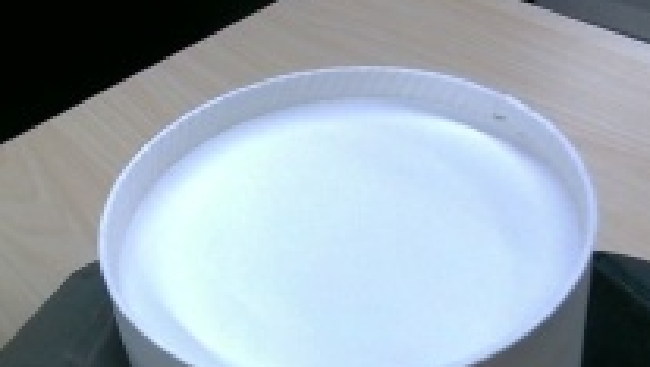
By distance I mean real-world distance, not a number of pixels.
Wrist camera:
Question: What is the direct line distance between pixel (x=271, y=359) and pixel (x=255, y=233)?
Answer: About 1.6cm.

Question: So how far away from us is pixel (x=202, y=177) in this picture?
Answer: About 8.1cm.

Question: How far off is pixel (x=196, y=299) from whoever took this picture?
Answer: About 6.8cm.

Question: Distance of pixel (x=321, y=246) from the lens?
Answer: About 7.2cm.

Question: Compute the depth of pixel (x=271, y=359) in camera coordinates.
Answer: About 6.2cm.

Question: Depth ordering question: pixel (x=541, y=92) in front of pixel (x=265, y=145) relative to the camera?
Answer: No.

